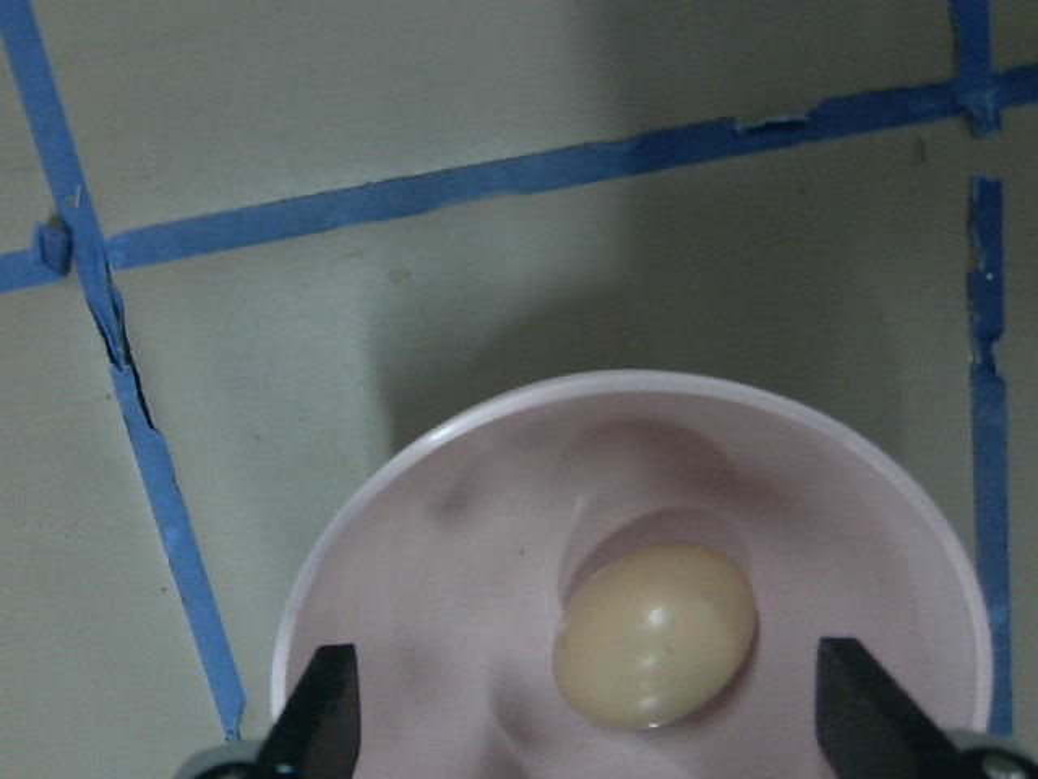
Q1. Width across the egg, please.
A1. 2.3 in

